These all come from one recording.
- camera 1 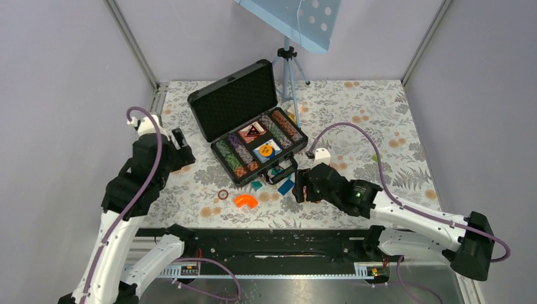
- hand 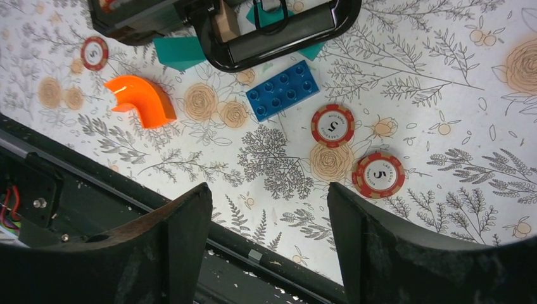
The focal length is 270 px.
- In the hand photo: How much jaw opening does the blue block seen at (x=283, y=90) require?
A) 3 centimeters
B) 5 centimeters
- A
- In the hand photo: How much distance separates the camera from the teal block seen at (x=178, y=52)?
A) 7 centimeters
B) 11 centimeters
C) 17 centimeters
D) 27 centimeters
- D
